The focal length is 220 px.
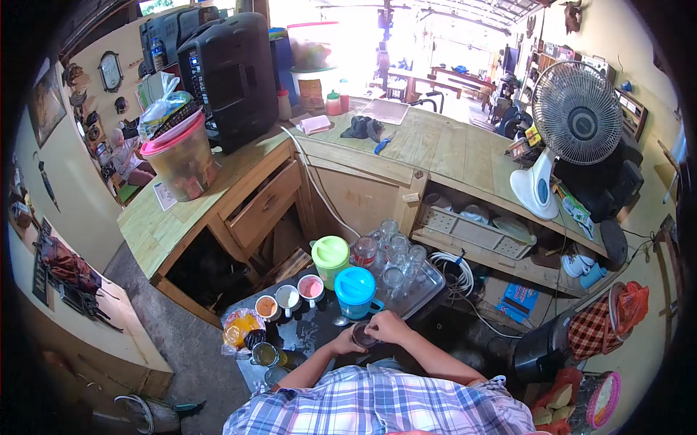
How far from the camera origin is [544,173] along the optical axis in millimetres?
624

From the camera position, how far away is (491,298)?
119.2 cm

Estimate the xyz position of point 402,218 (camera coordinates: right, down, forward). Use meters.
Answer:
(0.212, 0.026, 0.956)

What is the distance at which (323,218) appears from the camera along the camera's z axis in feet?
4.039

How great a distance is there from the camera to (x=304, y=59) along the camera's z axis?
2.837ft

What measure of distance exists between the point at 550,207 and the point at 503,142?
49.9cm

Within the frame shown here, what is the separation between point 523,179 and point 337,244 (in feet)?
2.493

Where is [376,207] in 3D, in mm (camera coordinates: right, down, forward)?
(107, -21, 1009)

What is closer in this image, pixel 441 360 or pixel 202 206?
pixel 441 360

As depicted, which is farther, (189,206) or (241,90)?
(241,90)

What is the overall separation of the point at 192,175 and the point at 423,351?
0.855 meters

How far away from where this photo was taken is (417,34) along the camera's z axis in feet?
23.178

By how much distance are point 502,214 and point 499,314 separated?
794 millimetres

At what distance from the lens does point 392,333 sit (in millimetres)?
469

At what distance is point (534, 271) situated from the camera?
2.680 ft

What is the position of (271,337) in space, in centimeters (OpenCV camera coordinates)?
(-28.0, 43.1, 64.7)

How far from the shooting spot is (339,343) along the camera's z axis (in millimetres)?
552

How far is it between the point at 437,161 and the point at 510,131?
323.4 centimetres

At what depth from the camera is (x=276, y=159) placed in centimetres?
87.4

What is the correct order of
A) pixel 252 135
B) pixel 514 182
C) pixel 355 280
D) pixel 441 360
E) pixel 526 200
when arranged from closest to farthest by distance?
pixel 441 360 → pixel 355 280 → pixel 526 200 → pixel 514 182 → pixel 252 135

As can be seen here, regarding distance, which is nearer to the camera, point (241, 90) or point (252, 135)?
point (241, 90)

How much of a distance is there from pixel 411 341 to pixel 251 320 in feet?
1.719

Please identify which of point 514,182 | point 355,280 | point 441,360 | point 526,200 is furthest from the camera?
point 514,182
